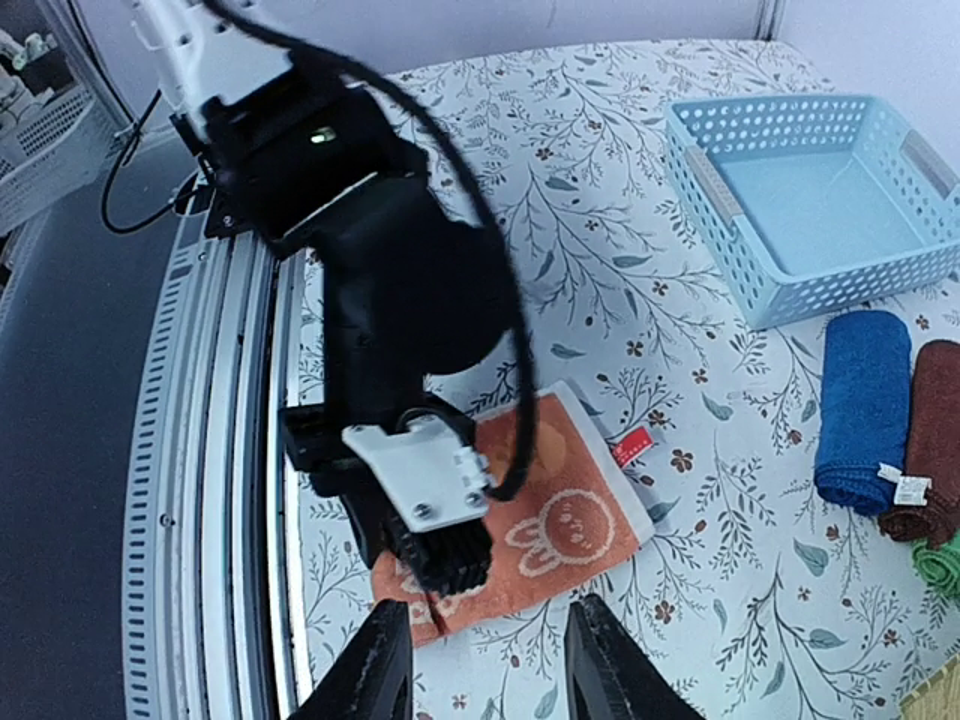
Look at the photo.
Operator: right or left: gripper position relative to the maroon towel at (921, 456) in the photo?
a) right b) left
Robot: b
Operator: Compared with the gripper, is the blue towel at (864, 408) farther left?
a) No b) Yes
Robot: a
